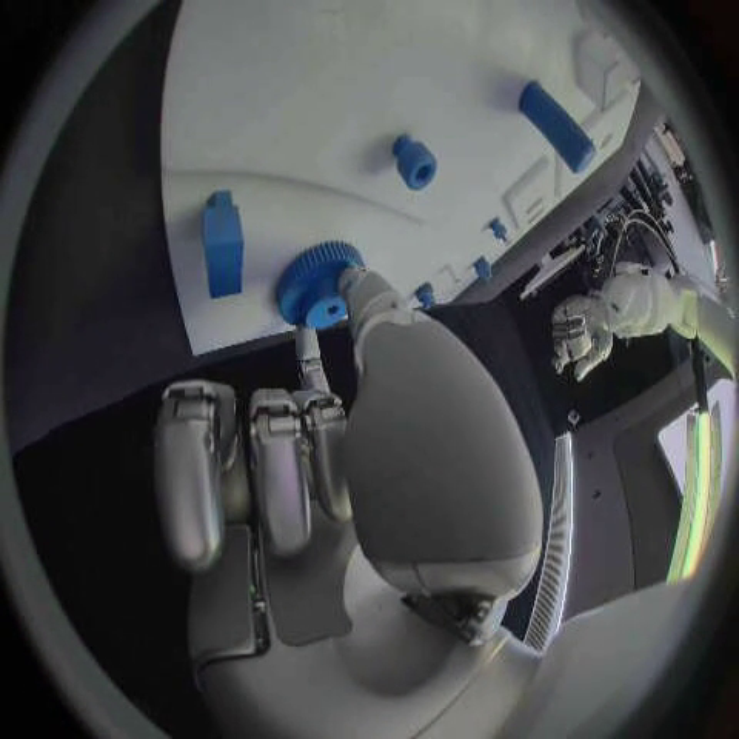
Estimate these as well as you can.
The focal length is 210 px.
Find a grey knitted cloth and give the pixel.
I can't find the grey knitted cloth in this picture.
In this picture, how far from the camera is pixel x=424, y=203?
0.094m
If you measured straight from the blue block at x=222, y=245 to pixel x=522, y=247 with a ruler, what would you get?
0.440m
